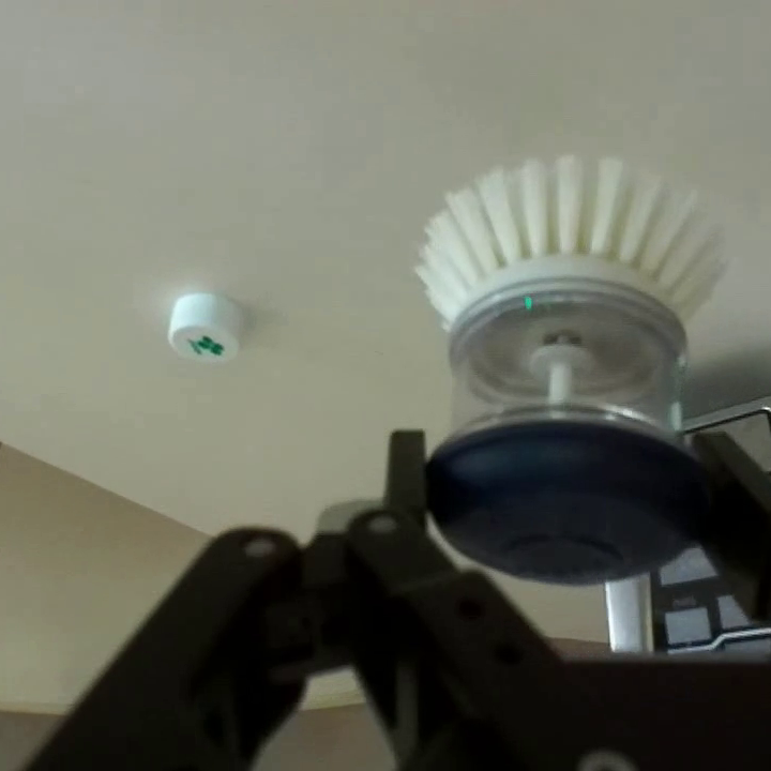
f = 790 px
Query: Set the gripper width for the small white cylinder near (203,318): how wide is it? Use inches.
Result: about 1.2 inches
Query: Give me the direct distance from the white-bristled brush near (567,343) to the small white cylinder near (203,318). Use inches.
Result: about 7.7 inches
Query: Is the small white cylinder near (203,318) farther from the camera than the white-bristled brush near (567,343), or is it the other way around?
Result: the small white cylinder
